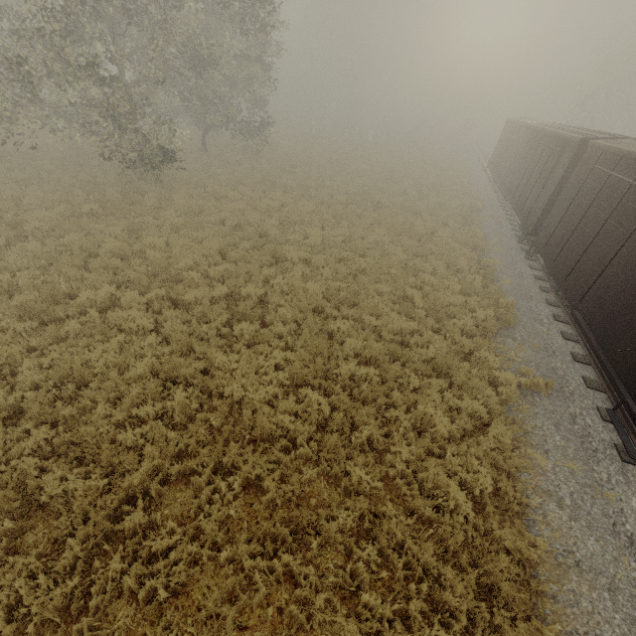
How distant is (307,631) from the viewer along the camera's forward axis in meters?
4.09

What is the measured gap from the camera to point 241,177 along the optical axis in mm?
19672

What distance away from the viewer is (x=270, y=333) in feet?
27.7

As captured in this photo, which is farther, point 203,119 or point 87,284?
point 203,119

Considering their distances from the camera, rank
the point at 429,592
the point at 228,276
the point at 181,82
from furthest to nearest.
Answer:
the point at 181,82, the point at 228,276, the point at 429,592

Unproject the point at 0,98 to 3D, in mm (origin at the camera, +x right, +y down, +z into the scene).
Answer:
(-12590, -8689, 12609)

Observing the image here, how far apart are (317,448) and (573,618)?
14.0ft

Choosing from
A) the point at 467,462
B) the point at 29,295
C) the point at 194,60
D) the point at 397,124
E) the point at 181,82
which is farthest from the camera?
the point at 397,124

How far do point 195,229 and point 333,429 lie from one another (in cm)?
966

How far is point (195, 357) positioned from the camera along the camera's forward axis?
23.6 ft

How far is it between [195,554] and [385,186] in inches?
930

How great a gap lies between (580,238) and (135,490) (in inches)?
494

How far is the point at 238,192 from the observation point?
55.9 ft

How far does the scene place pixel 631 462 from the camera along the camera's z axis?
622 centimetres

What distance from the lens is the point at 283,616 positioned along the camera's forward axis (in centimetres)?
428

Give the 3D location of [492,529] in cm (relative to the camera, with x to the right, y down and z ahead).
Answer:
(304, 368, 554)

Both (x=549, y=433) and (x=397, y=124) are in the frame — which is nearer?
(x=549, y=433)

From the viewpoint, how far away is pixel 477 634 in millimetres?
4168

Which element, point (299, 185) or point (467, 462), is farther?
point (299, 185)

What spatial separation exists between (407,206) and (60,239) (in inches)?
663

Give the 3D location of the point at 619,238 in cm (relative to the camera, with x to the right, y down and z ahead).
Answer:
(727, -191, 767)
